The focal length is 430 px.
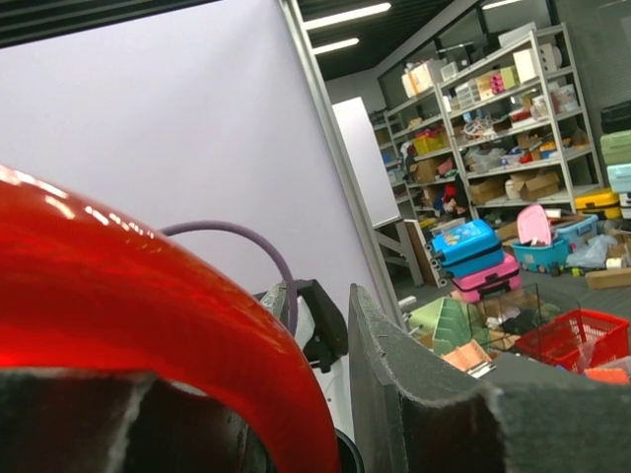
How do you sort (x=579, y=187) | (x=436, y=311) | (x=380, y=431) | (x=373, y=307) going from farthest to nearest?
1. (x=579, y=187)
2. (x=436, y=311)
3. (x=373, y=307)
4. (x=380, y=431)

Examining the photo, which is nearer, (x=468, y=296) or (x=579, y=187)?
(x=468, y=296)

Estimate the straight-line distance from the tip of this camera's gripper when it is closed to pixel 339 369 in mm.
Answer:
422

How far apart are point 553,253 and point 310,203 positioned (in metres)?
3.285

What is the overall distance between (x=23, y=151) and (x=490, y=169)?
454.1cm

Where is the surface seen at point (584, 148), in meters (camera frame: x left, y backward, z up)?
(-2.431, -3.782, 0.798)

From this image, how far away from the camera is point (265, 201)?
80.0cm

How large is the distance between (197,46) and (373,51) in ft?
16.434

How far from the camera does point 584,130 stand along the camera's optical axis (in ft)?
12.623

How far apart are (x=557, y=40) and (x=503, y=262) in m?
2.438

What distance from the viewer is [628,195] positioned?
3.287 meters

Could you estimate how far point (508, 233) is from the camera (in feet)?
13.733

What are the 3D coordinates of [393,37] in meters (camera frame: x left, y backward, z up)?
(-0.936, -5.062, 2.367)

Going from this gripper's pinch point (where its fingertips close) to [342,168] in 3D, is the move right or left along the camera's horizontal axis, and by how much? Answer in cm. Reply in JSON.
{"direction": "right", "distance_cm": 5.1}

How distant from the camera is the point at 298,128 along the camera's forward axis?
81.4cm

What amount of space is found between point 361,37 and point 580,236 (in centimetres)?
312.0

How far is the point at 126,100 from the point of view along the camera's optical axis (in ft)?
2.399

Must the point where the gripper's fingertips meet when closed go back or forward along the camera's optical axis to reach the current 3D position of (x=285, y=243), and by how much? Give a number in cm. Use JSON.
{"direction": "forward", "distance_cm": 66.4}

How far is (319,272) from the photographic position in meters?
0.834

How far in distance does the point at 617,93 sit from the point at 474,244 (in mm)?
2104

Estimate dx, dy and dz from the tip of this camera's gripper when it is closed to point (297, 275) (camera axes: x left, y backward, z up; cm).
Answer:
(3.6, -67.3, -5.6)

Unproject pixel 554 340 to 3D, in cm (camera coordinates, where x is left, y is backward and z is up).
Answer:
(-124.1, -216.6, -54.0)

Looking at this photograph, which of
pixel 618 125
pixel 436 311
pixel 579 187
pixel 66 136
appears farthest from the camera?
pixel 579 187

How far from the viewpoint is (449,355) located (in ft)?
6.501

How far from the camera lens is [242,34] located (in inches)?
30.74

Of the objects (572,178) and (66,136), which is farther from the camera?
(572,178)

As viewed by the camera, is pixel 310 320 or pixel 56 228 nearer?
pixel 56 228
